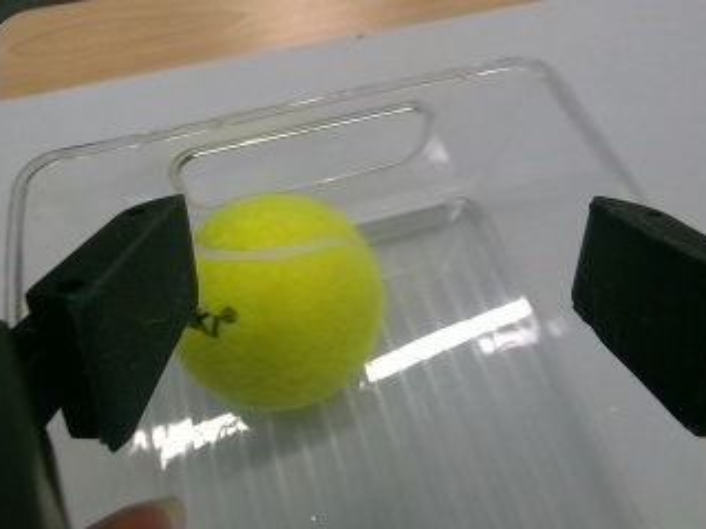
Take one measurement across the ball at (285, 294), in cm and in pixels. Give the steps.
Actual size ≈ 6.4 cm
Edge pixels: (268, 411), (300, 198)
Size in pixels = √((300 - 268)² + (411 - 198)²) = 215 px
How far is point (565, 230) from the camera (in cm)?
21.1
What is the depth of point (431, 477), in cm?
16.2
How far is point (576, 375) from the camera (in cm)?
18.1
